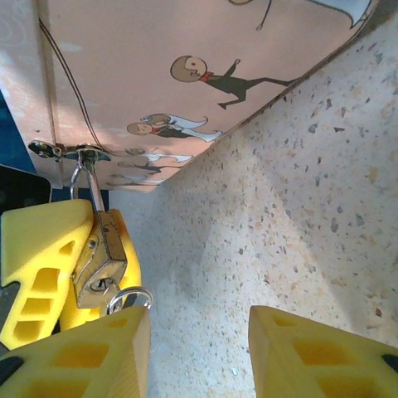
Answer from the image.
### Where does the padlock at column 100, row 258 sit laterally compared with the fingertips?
3 cm left

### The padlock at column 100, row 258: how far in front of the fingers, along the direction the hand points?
3 cm

